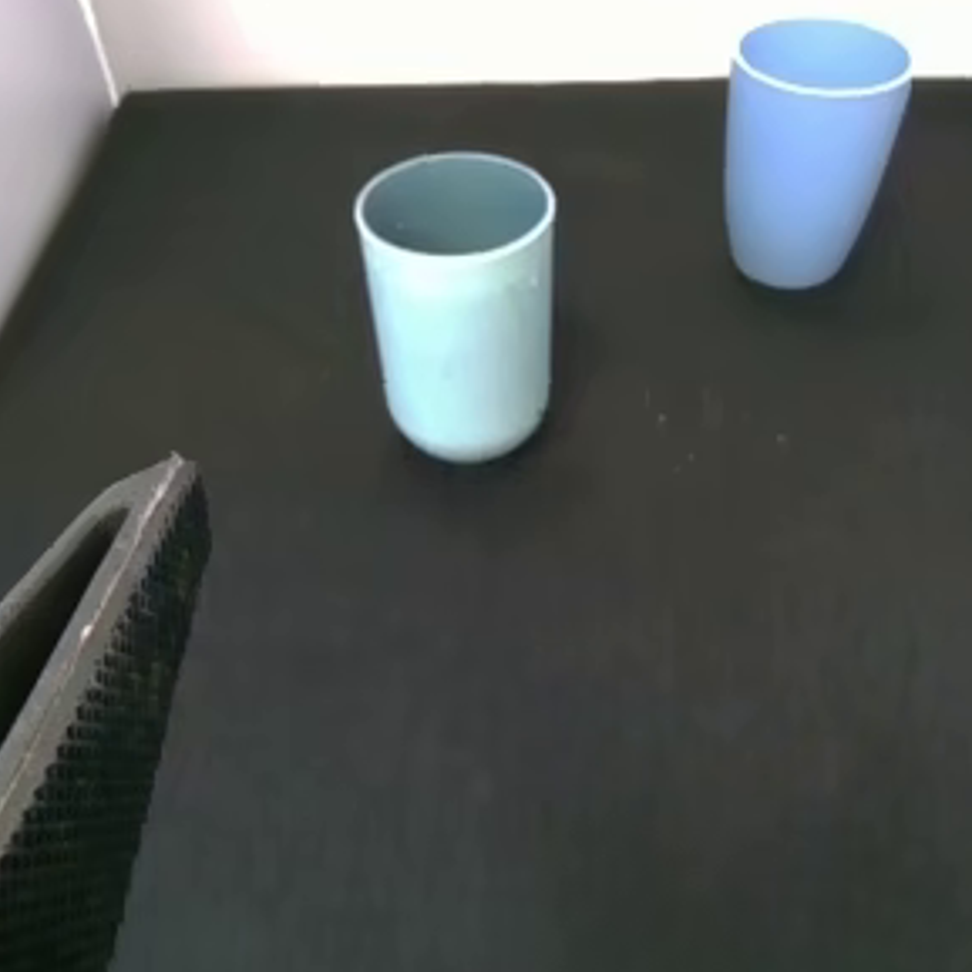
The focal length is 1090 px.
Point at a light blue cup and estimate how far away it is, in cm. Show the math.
Location: (792, 109)
Endpoints: (818, 21), (818, 284)
Span in pixels = 284 - 21 = 263 px
Actual span ≈ 11.4 cm
Depth = focal length × actual span / span in pixels = 1090 × 11.4 / 263 = 47.2 cm
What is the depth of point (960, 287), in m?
0.514
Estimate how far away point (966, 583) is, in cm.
39.1
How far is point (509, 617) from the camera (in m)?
0.387
